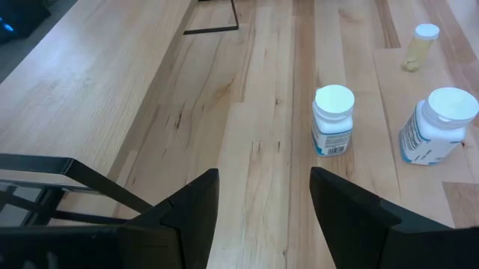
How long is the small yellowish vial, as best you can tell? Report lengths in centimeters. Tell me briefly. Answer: Somewhere around 6.5 centimeters.
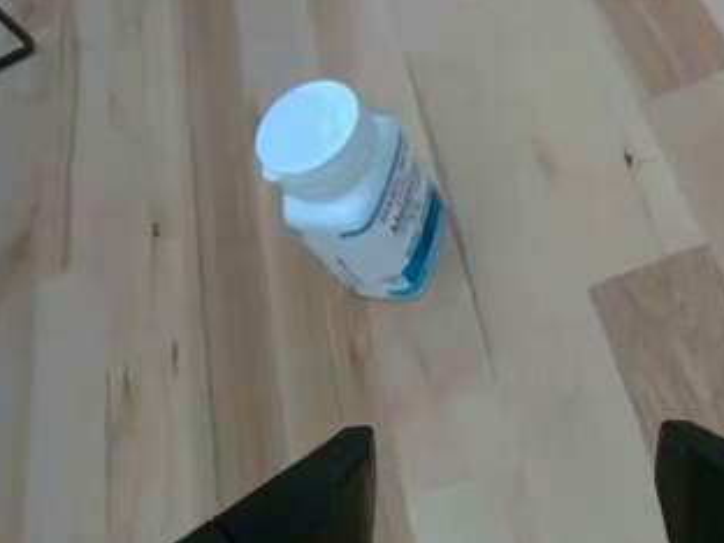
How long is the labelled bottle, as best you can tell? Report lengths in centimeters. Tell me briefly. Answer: Somewhere around 9.0 centimeters.
